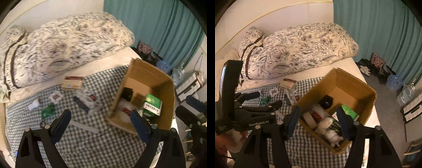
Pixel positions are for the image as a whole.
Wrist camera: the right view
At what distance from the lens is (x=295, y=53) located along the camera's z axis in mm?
398

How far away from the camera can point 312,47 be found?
0.41m

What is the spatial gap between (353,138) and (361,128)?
1.4cm

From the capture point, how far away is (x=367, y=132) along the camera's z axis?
0.06 metres

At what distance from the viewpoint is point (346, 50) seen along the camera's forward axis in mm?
428

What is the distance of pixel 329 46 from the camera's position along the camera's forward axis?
42.1 cm

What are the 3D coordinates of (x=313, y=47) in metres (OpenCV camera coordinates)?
(-0.027, -0.227, 0.411)

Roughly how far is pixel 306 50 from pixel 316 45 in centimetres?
6.7

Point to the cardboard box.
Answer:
(367,102)

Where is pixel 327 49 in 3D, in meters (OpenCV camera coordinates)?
(0.051, -0.219, 0.422)

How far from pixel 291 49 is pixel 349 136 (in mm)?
459

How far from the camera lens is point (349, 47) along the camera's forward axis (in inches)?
16.86

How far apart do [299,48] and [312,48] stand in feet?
0.24

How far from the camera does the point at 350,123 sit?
8.2 cm

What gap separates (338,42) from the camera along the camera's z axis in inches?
16.53
